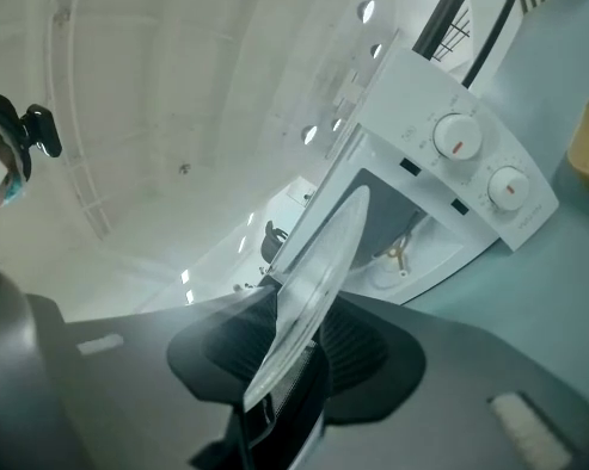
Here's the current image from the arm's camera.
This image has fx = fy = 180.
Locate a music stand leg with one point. not in this picture
